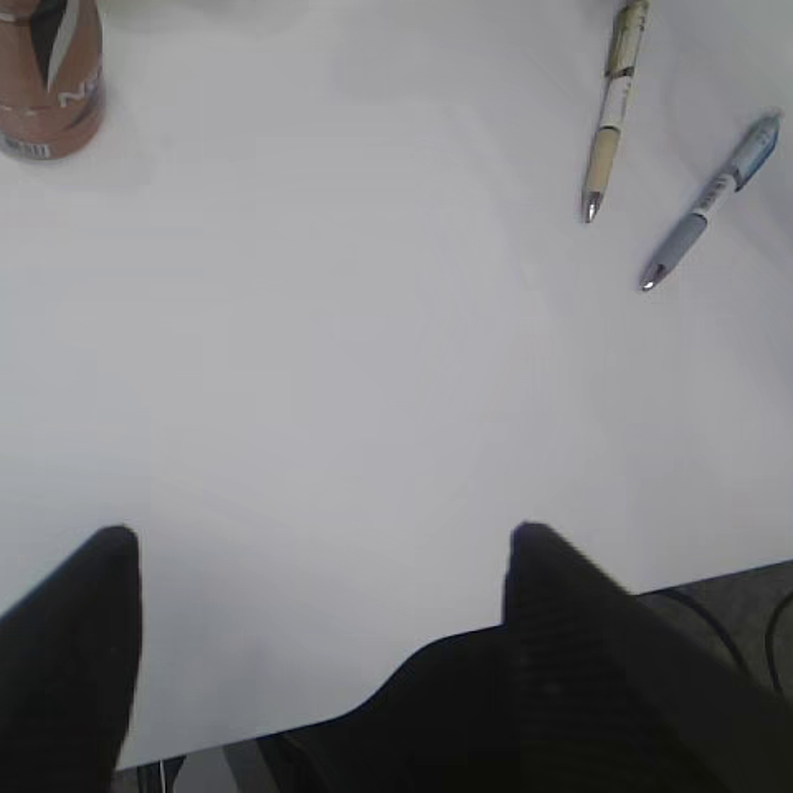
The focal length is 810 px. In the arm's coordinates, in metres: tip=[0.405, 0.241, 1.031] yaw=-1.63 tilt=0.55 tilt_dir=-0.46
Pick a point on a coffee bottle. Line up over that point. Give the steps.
Coffee bottle: at (28, 75)
Going straight down, the gripper lands at: (184, 510)
Gap right in the image ≈ -0.068 m
Gap up in the image ≈ 0.163 m
Image right, in the arm's axes = (cos(yaw), sin(yaw)) = (cos(-1.63), sin(-1.63)) = (-0.059, -0.998)
Image up, in the arm's axes = (-sin(yaw), cos(yaw)) = (0.998, -0.059)
Move = gap right · image right + gap up · image up = -0.068 · (-0.059, -0.998) + 0.163 · (0.998, -0.059) = (0.167, 0.058) m
Target = tip + move = (0.405, 0.241) + (0.167, 0.058) = (0.572, 0.299) m
Length of the move = √(0.167² + 0.058²) = 0.177 m
Already lined up (within 0.02 m)? 0.177 ≥ 0.02, so no
